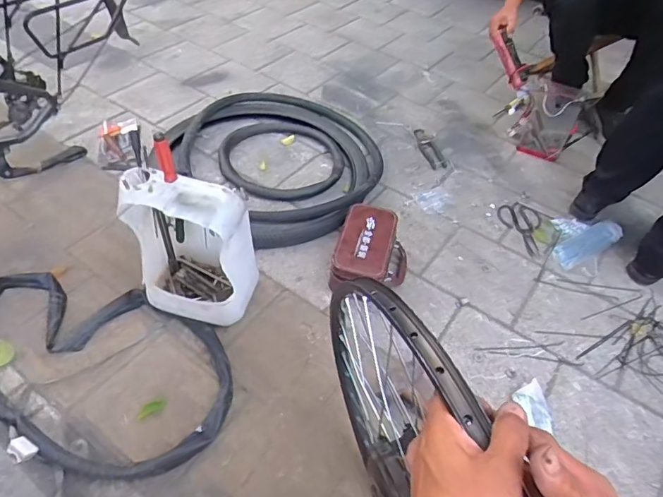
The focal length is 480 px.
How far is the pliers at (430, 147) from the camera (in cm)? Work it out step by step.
Edges: (416, 129), (442, 168)
Real size parallel to the image plane ≈ 15.3 cm
Apparent size = sqrt((442 - 416)^2 + (168 - 129)^2) = 47 px
Distance = focal length * real size / apparent size = 480 * 15.3 / 47 = 156.3 cm
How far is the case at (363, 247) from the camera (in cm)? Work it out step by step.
Edges: (393, 211), (331, 289)
Real size parallel to the image plane ≈ 24.6 cm
Apparent size = sqrt((393 - 331)^2 + (289 - 211)^2) = 100 px
Distance = focal length * real size / apparent size = 480 * 24.6 / 100 = 118.1 cm
